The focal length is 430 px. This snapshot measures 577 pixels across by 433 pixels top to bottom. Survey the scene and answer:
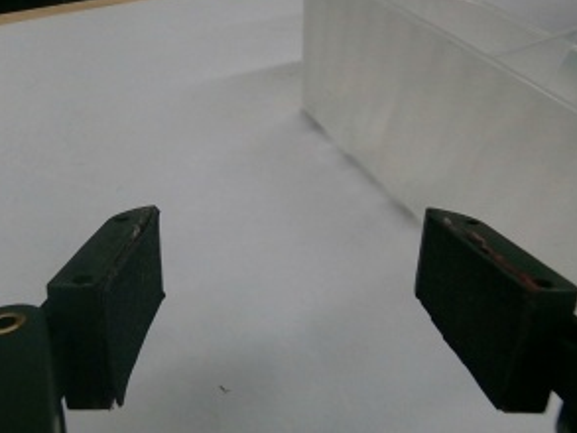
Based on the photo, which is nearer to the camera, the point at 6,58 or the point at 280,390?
the point at 280,390

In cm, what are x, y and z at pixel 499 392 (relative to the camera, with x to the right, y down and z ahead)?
(3.7, 3.1, 7.9)

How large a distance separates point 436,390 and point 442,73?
12.2cm

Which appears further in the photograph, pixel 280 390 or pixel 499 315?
pixel 280 390

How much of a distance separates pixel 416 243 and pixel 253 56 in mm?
198

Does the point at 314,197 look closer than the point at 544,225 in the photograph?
No

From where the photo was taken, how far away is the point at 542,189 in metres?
0.153

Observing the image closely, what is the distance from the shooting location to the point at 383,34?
7.53 inches

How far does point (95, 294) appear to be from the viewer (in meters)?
0.066

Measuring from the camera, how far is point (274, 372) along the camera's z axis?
0.540 ft

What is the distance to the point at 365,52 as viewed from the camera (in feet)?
0.674

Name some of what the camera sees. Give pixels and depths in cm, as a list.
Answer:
- tray [471, 103]: 16.5 cm

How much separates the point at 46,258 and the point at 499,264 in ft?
0.605

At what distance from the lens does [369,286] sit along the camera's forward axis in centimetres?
19.6

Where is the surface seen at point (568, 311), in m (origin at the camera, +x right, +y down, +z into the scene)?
(0.044, 0.015, 0.072)

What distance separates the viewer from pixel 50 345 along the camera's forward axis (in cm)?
6.0

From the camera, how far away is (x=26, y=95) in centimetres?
26.9

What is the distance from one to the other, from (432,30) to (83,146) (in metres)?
0.192
